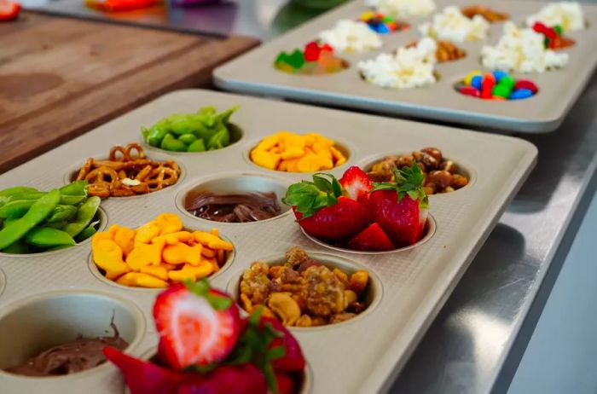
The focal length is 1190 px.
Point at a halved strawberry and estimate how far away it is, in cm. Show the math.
Location: (195, 325)
Opposite edges: (154, 304), (234, 345)
Span in the image = sqrt((234 - 154)**2 + (345 - 304)**2) = 90 px
Physical span ~ 3.4 cm
Depth = focal length * physical span / span in the image = 1190 * 3.4 / 90 = 45.0 cm
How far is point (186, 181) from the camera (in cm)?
63.2
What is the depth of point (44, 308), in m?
0.528
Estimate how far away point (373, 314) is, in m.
0.511
